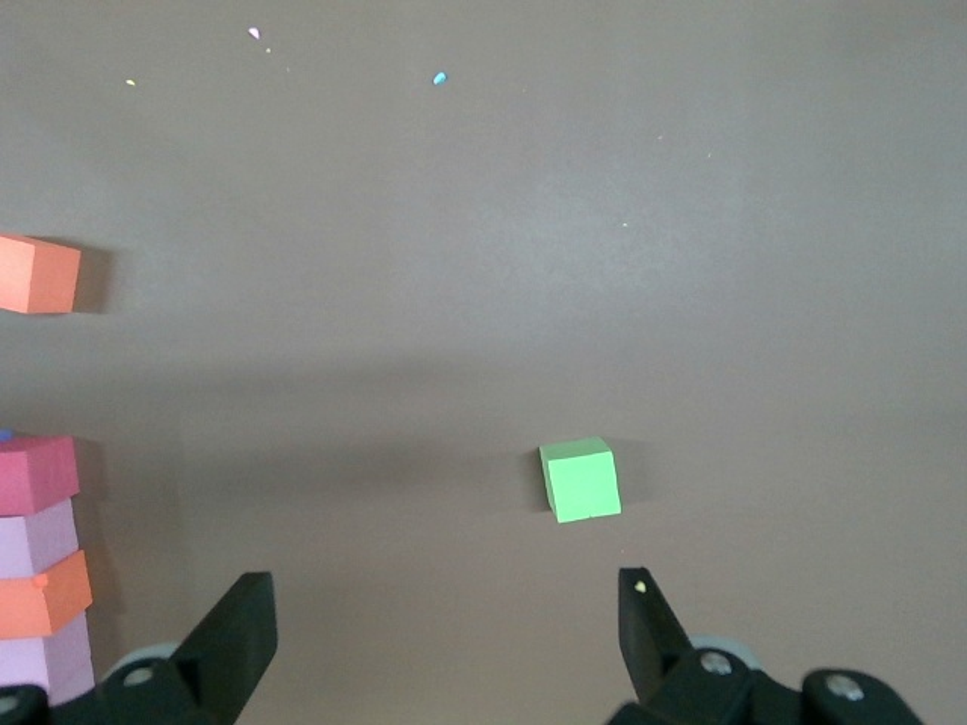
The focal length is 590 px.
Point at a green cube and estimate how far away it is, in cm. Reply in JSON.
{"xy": [579, 467], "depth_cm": 52.9}
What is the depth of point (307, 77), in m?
0.547
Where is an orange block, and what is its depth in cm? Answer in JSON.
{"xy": [38, 271], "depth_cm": 51.2}
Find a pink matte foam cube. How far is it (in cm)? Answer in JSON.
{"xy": [49, 663], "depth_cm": 55.3}
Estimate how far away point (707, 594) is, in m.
0.604
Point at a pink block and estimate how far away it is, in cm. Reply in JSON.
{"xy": [35, 542], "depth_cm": 53.9}
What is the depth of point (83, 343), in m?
0.574
